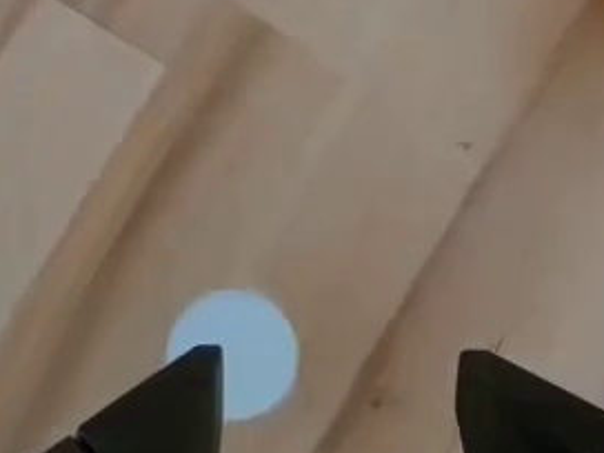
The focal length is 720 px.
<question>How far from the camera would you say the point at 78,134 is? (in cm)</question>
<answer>approx. 20.3 cm</answer>
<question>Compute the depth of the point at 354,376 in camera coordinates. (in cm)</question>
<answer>approx. 20.6 cm</answer>
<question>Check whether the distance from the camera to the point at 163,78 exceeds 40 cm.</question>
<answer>no</answer>
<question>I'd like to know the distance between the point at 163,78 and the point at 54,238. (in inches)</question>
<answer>approx. 2.2 in</answer>
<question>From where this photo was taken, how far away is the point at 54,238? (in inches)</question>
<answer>approx. 7.9 in</answer>
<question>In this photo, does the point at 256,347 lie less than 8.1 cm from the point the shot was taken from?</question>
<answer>no</answer>
